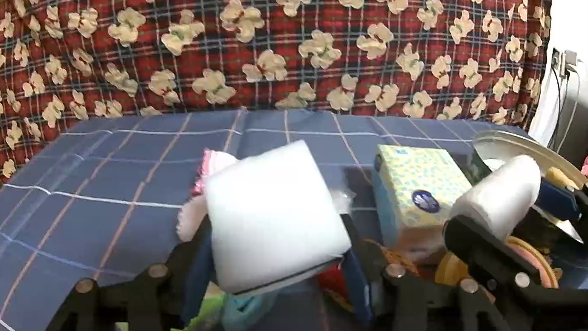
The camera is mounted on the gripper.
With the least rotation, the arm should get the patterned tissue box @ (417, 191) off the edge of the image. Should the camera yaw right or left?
left
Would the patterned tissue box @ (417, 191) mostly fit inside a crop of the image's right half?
yes
